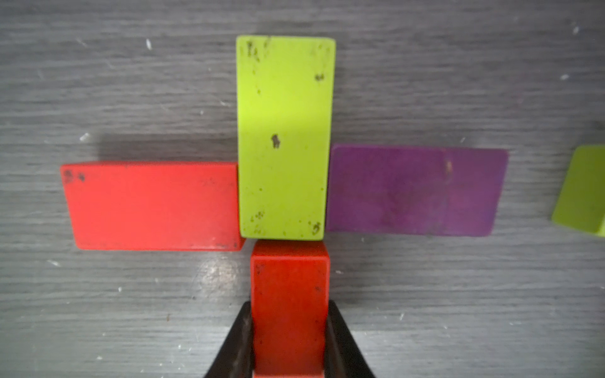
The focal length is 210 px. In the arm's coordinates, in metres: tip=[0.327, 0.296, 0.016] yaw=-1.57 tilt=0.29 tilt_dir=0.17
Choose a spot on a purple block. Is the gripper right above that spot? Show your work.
Purple block: at (419, 191)
Spot straight below the gripper: (292, 311)
Gap right in the picture ≈ 0.043 m
Gap up in the picture ≈ 0.054 m
Picture right, in the arm's axes = (cos(yaw), sin(yaw)) = (cos(-1.57), sin(-1.57)) = (0.001, -1.000)
Picture up, in the arm's axes = (-sin(yaw), cos(yaw)) = (1.000, 0.001)
Move = gap right × picture right + gap up × picture up = 0.043 × (0.001, -1.000) + 0.054 × (1.000, 0.001) = (0.054, -0.043) m
Goal = tip + move = (0.327, 0.296) + (0.054, -0.043) = (0.381, 0.253) m
Distance to move = √(0.054² + (-0.043)²) = 0.069 m
Lined up (within 0.02 m)? 0.069 ≥ 0.02, so no
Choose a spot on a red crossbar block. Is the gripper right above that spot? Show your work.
Red crossbar block: at (141, 205)
Spot straight below the gripper: (292, 311)
Gap right in the picture ≈ -0.052 m
Gap up in the picture ≈ 0.048 m
Picture right, in the arm's axes = (cos(yaw), sin(yaw)) = (cos(-1.57), sin(-1.57)) = (0.001, -1.000)
Picture up, in the arm's axes = (-sin(yaw), cos(yaw)) = (1.000, 0.001)
Move = gap right × picture right + gap up × picture up = -0.052 × (0.001, -1.000) + 0.048 × (1.000, 0.001) = (0.048, 0.052) m
Goal = tip + move = (0.327, 0.296) + (0.048, 0.052) = (0.375, 0.348) m
Distance to move = √(0.048² + 0.052²) = 0.071 m
Lined up (within 0.02 m)? 0.071 ≥ 0.02, so no
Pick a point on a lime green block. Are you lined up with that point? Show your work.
Lime green block: at (299, 181)
Spot straight below the gripper: (292, 311)
Gap right in the picture ≈ 0.003 m
Gap up in the picture ≈ 0.057 m
Picture right, in the arm's axes = (cos(yaw), sin(yaw)) = (cos(-1.57), sin(-1.57)) = (0.001, -1.000)
Picture up, in the arm's axes = (-sin(yaw), cos(yaw)) = (1.000, 0.001)
Move = gap right × picture right + gap up × picture up = 0.003 × (0.001, -1.000) + 0.057 × (1.000, 0.001) = (0.057, -0.003) m
Goal = tip + move = (0.327, 0.296) + (0.057, -0.003) = (0.384, 0.293) m
Distance to move = √(0.057² + (-0.003)²) = 0.057 m
Lined up (within 0.02 m)? 0.057 ≥ 0.02, so no
